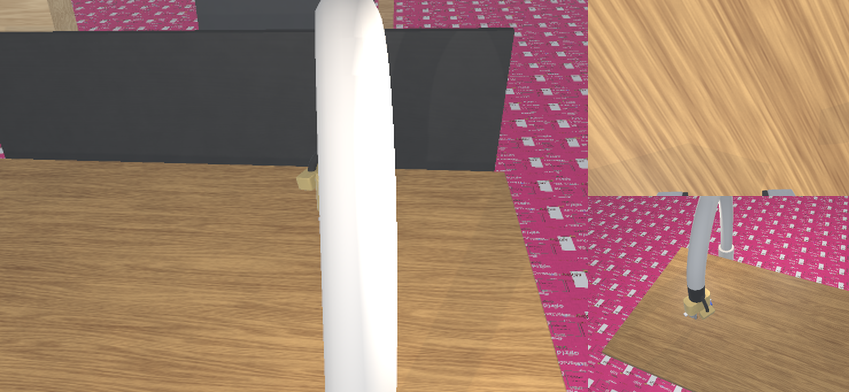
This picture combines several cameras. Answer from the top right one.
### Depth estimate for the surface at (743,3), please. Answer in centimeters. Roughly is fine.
I'd estimate 11cm.

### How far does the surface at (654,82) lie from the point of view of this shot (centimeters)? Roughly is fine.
Looks like 11cm.

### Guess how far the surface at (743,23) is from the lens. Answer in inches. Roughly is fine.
Roughly 4in from the viewpoint.

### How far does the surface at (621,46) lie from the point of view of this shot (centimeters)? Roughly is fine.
11cm.

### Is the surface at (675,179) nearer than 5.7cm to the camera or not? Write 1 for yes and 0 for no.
0

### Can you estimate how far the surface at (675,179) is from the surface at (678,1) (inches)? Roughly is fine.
Close to 3in.

